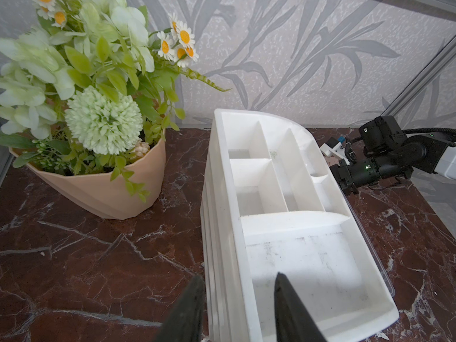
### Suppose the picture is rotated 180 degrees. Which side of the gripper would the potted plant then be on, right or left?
right

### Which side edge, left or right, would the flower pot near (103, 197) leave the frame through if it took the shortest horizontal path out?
left

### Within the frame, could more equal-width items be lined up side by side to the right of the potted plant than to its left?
yes

